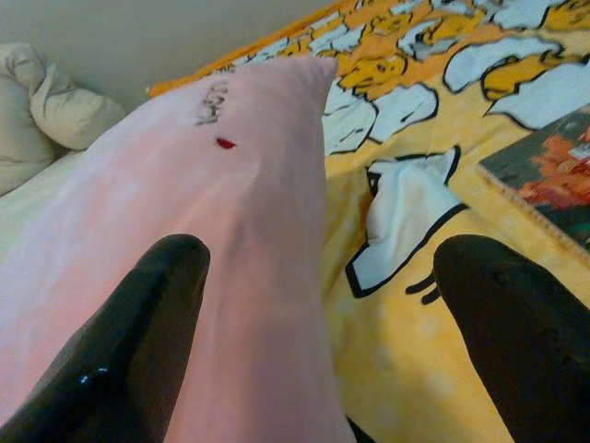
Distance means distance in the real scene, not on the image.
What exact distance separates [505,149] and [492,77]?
0.503ft

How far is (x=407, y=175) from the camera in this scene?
0.894ft

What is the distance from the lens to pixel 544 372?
0.064 m

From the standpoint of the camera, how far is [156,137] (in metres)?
0.205

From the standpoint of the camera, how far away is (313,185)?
0.226 metres

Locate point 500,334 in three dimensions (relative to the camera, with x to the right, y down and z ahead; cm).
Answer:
(4.1, 2.3, 7.5)

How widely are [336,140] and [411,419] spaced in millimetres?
368

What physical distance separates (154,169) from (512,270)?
0.158 metres

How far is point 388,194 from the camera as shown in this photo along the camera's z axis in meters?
0.274

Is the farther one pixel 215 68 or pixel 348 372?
pixel 215 68

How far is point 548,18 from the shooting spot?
0.485 metres

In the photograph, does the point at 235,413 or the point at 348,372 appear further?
the point at 348,372

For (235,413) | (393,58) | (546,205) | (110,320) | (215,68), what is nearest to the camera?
(110,320)

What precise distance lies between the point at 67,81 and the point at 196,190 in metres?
1.079

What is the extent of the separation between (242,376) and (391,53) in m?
0.641

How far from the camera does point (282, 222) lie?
0.581 feet

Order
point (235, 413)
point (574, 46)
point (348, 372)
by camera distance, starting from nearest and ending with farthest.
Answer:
point (235, 413) < point (348, 372) < point (574, 46)

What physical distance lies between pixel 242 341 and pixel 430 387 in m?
0.099

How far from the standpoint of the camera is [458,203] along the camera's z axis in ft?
0.760

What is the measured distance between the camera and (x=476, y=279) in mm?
82

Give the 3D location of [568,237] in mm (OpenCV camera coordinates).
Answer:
(172, 11, 235)

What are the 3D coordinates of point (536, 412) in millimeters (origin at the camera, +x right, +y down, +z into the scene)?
(43, 34, 67)

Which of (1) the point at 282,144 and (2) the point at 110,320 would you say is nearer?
(2) the point at 110,320
